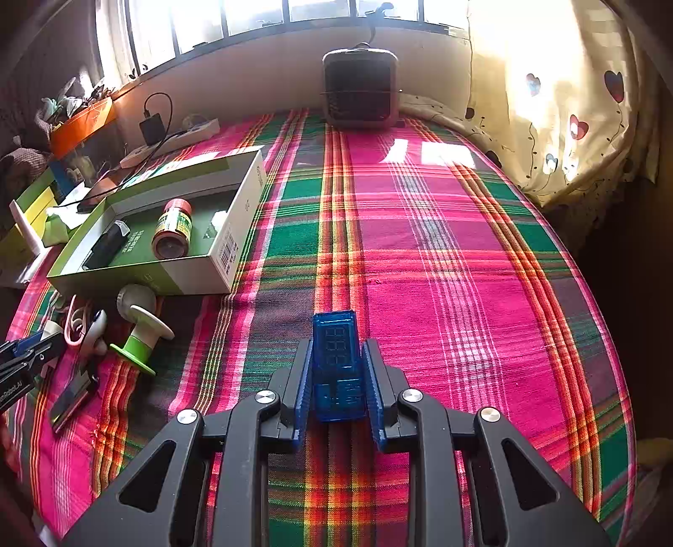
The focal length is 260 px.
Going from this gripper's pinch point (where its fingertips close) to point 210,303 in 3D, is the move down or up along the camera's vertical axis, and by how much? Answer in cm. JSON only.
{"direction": "up", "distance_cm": 2.3}

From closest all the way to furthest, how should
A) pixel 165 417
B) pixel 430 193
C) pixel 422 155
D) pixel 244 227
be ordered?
1. pixel 165 417
2. pixel 244 227
3. pixel 430 193
4. pixel 422 155

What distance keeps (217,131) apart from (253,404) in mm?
549

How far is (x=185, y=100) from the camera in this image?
43.5cm

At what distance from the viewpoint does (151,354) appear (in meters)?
0.132

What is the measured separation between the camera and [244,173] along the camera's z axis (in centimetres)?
23.8

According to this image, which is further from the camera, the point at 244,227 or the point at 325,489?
the point at 244,227

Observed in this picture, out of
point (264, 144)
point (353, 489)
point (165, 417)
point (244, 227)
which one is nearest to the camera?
point (353, 489)

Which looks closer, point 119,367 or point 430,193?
point 119,367

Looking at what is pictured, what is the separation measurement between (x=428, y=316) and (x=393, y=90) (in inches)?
12.98

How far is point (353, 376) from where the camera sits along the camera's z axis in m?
0.108

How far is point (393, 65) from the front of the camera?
10.24 inches

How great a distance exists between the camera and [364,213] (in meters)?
0.203

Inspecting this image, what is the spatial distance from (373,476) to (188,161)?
452 millimetres

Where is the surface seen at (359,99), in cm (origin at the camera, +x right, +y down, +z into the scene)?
(3.6, -26.6, 30.7)

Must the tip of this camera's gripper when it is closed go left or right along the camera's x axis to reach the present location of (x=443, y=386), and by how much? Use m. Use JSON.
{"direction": "right", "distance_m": 0.053}

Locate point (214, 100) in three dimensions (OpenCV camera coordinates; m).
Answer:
(-0.282, -0.427, 0.449)

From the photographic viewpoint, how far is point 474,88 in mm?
351

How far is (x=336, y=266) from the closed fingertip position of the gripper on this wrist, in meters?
0.060

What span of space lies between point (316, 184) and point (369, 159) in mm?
81

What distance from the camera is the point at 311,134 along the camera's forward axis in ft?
1.131

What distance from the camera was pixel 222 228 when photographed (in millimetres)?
147

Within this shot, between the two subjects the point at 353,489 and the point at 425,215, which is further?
the point at 425,215

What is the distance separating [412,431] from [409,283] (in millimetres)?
104

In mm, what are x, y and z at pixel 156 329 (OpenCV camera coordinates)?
(-104, 27, 123)

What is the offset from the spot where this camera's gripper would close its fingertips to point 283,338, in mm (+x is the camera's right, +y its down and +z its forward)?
(-29, -6, 8)

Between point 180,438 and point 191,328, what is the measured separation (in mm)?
104
